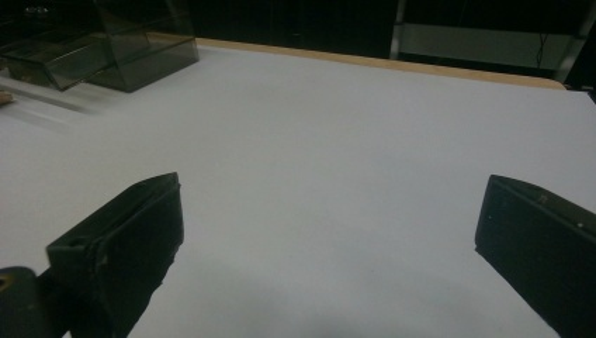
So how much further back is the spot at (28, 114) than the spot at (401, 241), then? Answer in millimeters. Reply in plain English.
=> I'd say 147 mm.
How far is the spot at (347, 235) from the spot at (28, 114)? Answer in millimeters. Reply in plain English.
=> Around 379 mm, point to point.
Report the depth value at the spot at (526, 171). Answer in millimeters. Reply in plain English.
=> It's 244 mm away.
